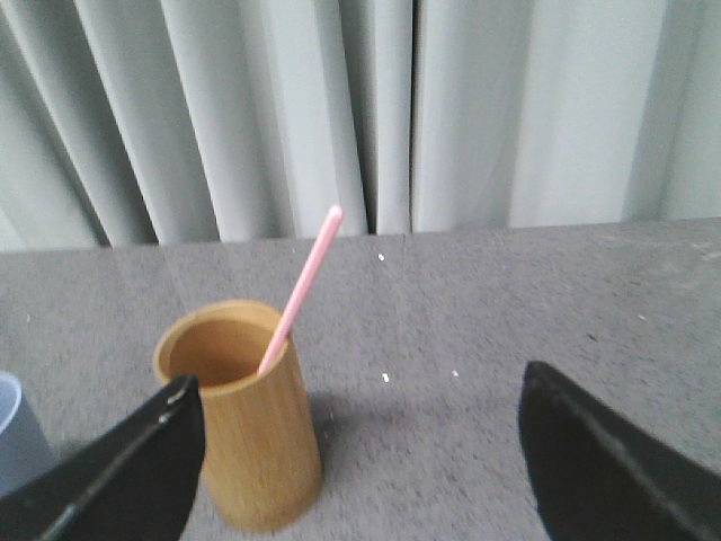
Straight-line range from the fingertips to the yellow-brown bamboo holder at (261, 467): 24.0 cm.
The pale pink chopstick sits 16.5 cm from the gripper's fingertips.
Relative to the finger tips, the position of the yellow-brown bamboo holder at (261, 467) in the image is lower.
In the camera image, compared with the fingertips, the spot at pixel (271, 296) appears higher.
